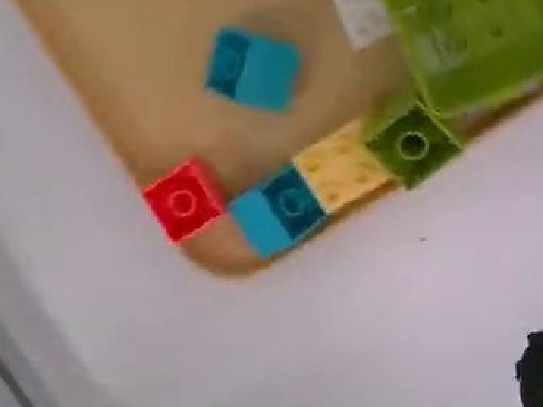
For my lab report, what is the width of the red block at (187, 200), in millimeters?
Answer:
Around 34 millimeters across.
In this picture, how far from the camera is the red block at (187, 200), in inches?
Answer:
I'd estimate 11.3 inches.
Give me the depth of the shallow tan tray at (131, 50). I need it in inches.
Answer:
It's roughly 12.0 inches from the lens.
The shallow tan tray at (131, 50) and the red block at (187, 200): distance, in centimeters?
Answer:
Just about 8.6 centimeters.
